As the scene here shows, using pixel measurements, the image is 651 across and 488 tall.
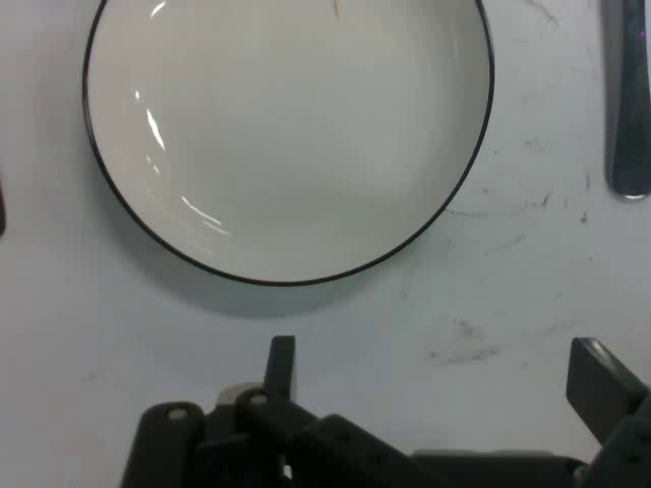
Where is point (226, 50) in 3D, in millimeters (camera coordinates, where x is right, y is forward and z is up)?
(-48, 299, 94)

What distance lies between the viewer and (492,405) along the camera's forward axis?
11.62 inches

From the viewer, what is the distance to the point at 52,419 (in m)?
0.30

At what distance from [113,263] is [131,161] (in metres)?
0.05

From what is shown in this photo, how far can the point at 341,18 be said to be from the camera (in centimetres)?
30.0

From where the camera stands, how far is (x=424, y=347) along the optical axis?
0.30 m

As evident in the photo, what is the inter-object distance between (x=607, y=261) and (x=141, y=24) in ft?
0.81

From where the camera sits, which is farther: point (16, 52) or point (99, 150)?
point (16, 52)

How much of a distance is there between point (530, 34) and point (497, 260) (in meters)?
0.11

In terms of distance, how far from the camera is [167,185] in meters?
0.29

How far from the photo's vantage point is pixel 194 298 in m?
0.30

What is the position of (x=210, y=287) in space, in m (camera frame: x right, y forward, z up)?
(-0.057, 0.303, -0.022)

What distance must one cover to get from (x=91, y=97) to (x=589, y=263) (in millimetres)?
245

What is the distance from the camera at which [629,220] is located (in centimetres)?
29.4

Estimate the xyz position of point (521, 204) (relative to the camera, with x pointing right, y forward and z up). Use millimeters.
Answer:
(93, 295, 18)

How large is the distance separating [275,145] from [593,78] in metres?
0.15

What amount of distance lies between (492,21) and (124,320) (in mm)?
231

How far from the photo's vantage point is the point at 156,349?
303mm

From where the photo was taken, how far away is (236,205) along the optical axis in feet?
0.97
